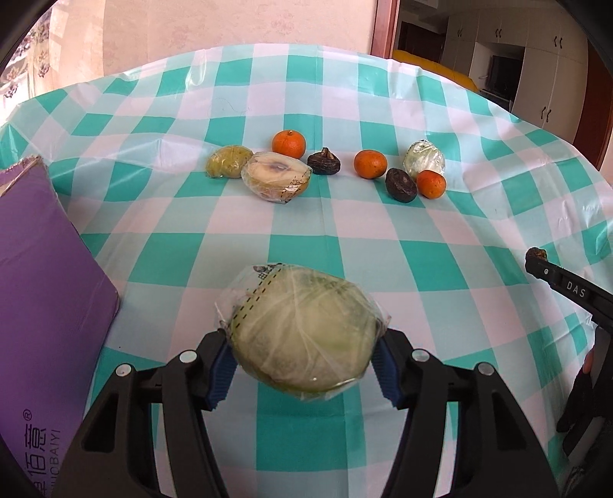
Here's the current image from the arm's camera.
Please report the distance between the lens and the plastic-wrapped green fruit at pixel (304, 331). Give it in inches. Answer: 3.3 in
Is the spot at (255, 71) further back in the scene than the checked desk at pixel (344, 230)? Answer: yes
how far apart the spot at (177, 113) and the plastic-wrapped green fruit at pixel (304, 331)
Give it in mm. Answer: 375 mm
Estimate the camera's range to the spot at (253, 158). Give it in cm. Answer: 21.7 cm
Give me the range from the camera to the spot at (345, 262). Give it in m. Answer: 0.180 m
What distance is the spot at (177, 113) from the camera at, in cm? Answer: 28.3 cm
